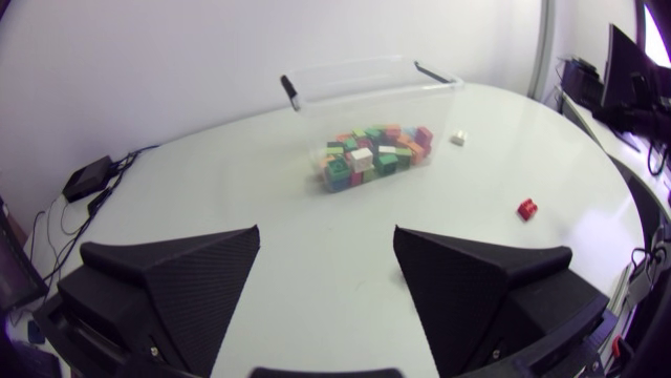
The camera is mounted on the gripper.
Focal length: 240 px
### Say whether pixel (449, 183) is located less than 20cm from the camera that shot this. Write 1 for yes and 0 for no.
0

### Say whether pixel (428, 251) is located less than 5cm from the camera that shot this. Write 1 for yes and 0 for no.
0

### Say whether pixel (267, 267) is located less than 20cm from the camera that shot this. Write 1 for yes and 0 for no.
0

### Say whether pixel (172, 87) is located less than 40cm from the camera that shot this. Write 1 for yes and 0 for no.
0

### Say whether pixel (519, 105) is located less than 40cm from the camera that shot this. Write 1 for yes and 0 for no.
0

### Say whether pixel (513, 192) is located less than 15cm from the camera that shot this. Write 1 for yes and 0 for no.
0

